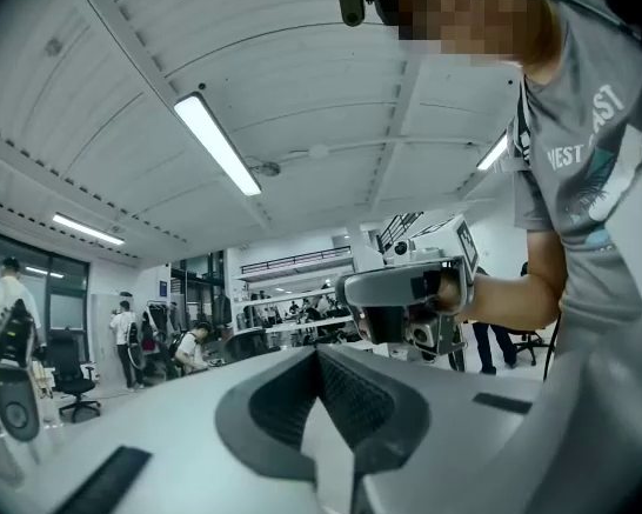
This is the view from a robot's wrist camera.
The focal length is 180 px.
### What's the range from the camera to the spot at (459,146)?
about 1995mm

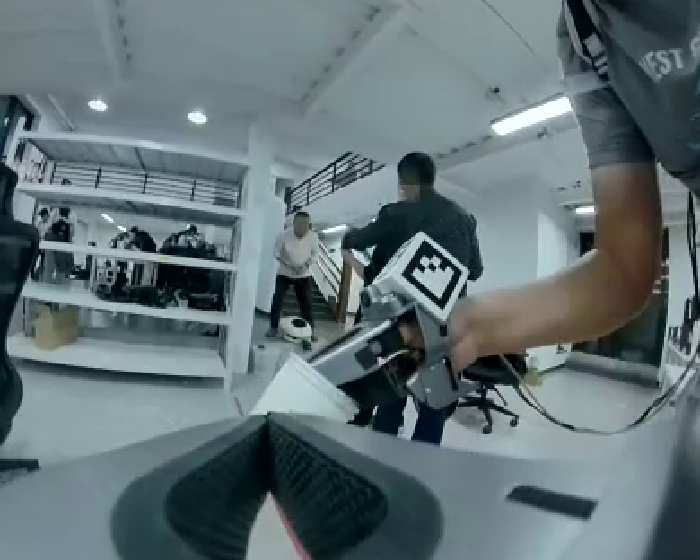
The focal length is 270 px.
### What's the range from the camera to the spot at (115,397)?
about 1294mm

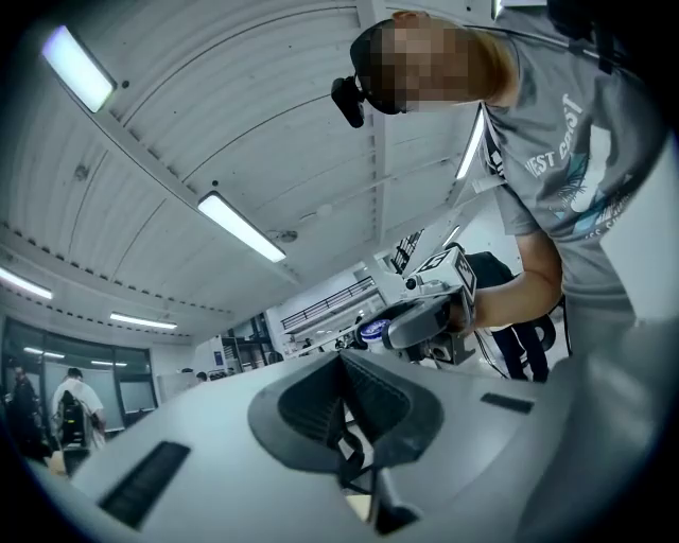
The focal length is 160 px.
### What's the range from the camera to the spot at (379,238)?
about 3262mm

